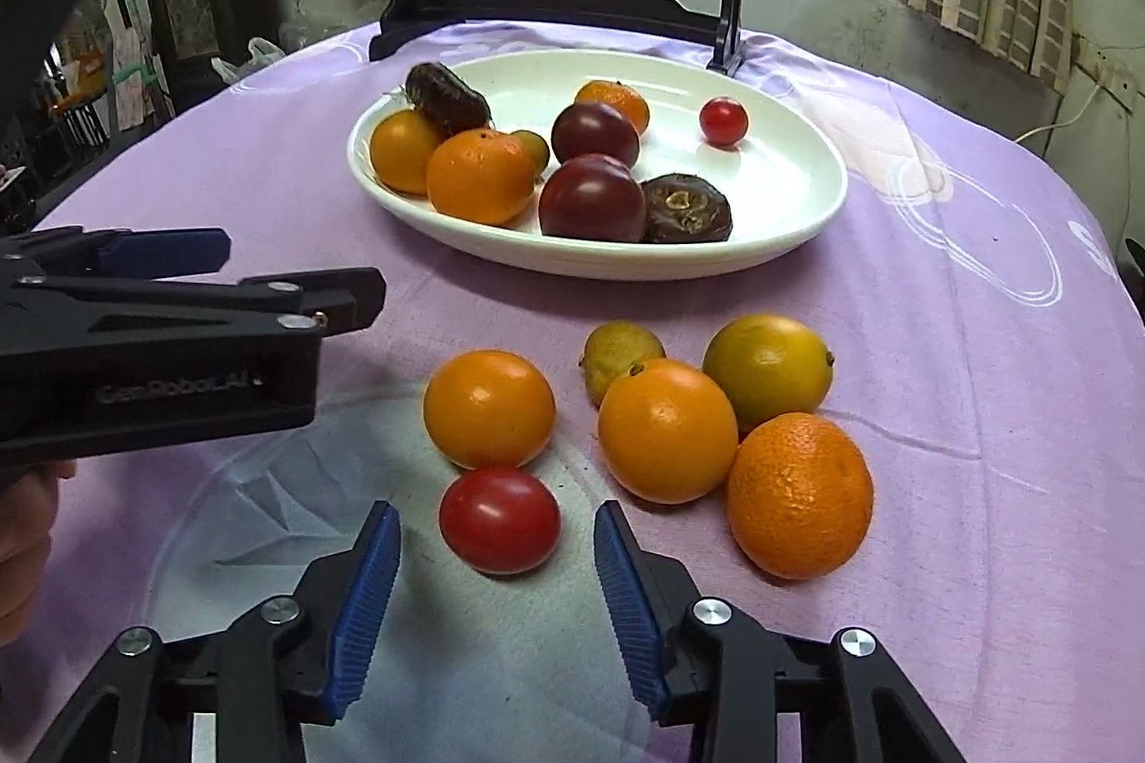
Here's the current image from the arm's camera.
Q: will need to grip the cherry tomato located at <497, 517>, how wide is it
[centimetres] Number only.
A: 3.0
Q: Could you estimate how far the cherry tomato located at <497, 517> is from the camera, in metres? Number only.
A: 0.119
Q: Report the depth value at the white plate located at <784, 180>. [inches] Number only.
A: 8.9
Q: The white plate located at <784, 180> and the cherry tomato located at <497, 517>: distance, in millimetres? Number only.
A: 233
